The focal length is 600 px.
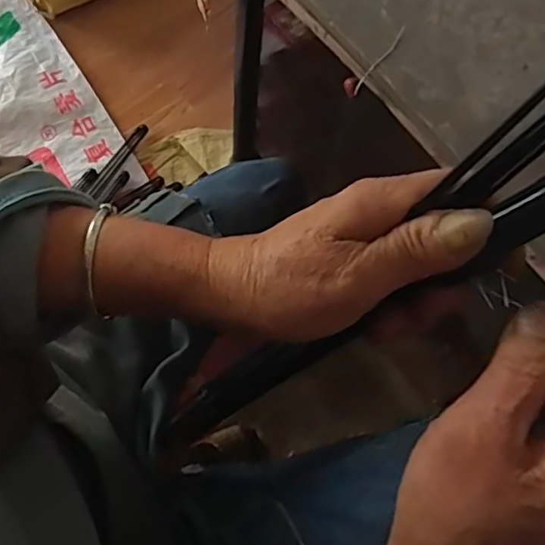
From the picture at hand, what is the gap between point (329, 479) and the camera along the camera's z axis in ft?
1.69

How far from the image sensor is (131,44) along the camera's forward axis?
1252 mm

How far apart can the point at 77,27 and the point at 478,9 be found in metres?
1.08

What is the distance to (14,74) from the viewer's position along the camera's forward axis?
118.4 centimetres

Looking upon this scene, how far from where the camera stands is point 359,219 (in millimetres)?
245

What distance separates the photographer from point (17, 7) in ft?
3.96

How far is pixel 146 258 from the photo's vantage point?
0.867 feet

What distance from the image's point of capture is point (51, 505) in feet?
1.01

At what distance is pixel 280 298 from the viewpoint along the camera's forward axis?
247 mm

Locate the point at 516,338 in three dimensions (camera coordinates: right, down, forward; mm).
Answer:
(91, 23, 243)

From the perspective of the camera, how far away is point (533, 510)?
21.9 cm

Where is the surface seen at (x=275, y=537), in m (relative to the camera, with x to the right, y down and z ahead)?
(-0.001, 0.197, 0.489)

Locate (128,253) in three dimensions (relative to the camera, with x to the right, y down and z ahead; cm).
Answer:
(-6.5, -0.9, 26.5)

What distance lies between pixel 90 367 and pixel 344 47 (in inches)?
11.88

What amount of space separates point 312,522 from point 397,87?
0.33 metres

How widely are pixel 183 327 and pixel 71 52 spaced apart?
37.05 inches
